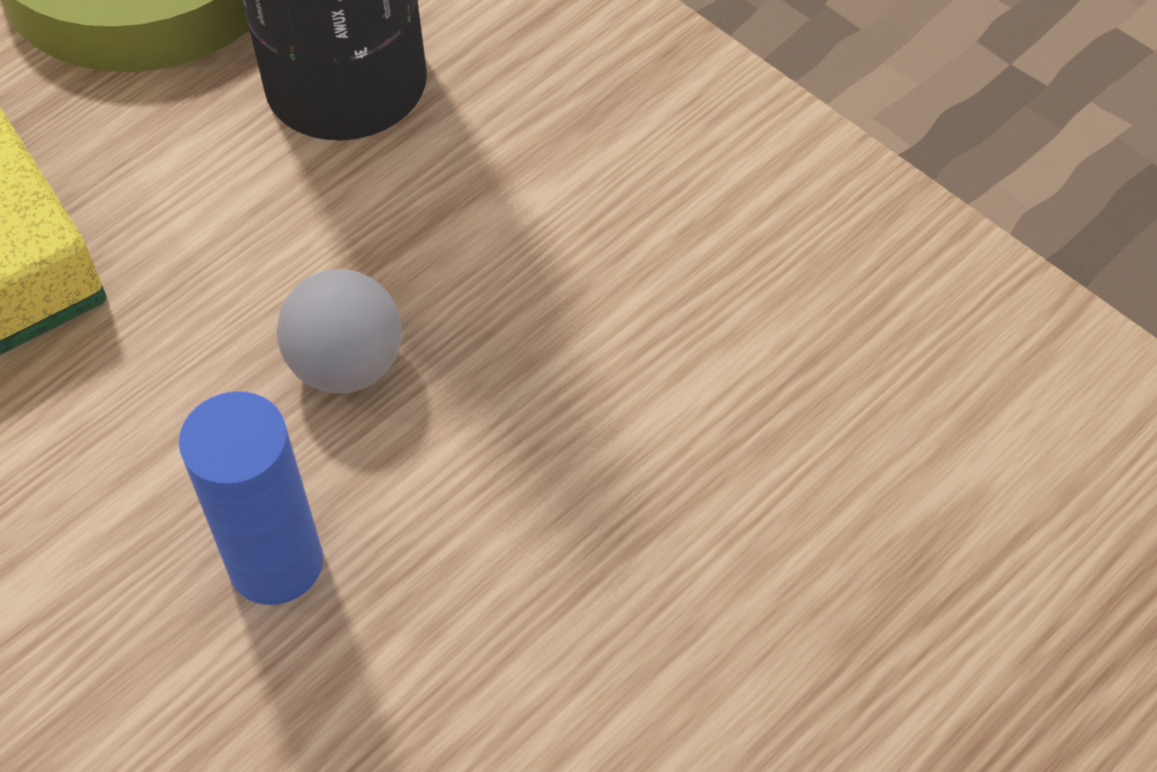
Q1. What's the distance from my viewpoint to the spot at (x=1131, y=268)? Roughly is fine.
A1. 167cm

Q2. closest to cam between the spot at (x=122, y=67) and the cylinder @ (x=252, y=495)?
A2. the cylinder @ (x=252, y=495)

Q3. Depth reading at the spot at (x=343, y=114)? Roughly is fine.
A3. 65cm

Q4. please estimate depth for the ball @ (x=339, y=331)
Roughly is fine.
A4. 57cm

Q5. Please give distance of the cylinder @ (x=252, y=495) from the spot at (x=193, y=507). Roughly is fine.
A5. 8cm

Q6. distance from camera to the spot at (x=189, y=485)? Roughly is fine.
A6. 58cm

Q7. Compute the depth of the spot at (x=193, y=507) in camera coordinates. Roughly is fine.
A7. 58cm

